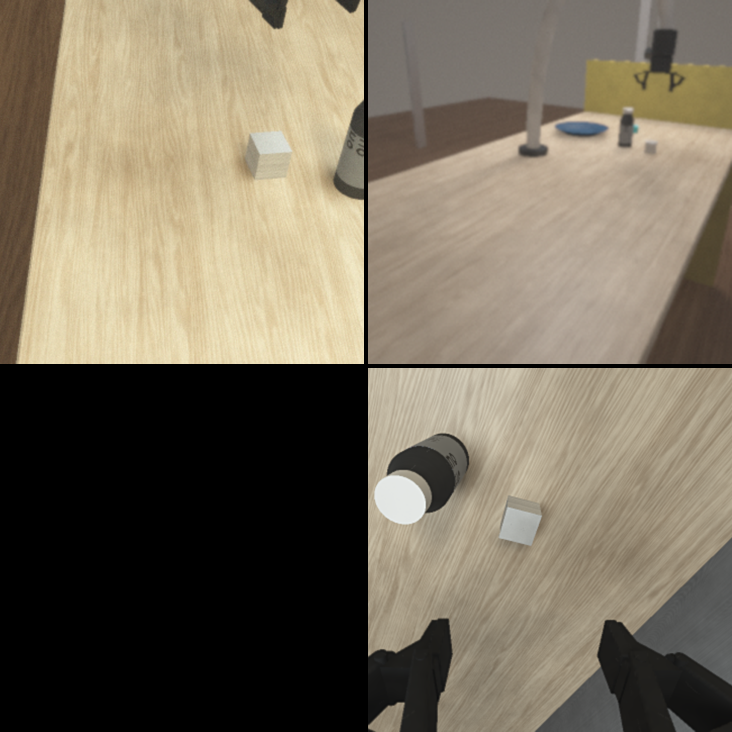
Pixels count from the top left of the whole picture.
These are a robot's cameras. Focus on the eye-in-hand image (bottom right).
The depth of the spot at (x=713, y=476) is 296 millimeters.
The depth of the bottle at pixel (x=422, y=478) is 153 millimeters.
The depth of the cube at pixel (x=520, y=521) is 257 millimeters.
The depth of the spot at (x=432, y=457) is 169 millimeters.
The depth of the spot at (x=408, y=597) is 327 millimeters.
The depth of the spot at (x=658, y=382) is 246 millimeters.
